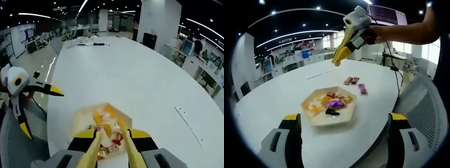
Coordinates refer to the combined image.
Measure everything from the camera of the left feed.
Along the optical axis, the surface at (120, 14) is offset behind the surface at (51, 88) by 4.49 m.
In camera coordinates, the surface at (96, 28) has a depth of 5.12 m.
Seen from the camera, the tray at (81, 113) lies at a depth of 0.30 m.
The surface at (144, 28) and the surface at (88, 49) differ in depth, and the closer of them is the surface at (88, 49).
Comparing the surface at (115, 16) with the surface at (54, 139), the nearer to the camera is the surface at (54, 139).
